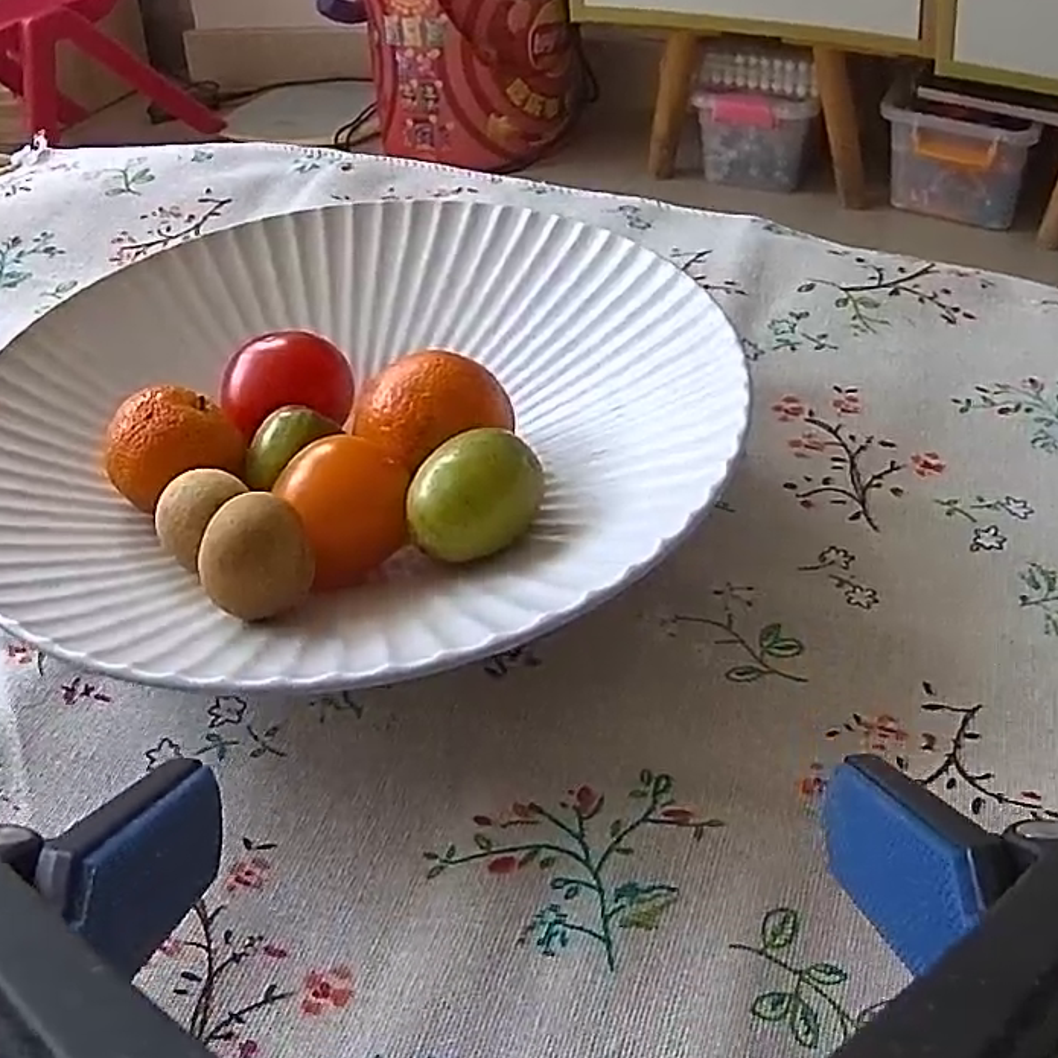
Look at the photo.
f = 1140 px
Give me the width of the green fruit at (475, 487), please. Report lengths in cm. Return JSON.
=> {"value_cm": 3.2}
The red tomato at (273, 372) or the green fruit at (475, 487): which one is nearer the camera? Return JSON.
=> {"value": "green fruit"}
